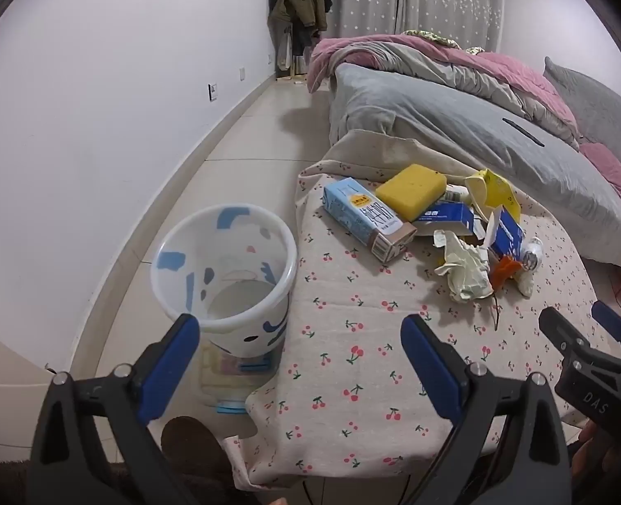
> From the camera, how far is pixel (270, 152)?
1.054 meters.
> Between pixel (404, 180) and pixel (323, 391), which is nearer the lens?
Pixel (323, 391).
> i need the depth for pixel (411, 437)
0.160 meters.
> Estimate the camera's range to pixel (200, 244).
0.360 meters.
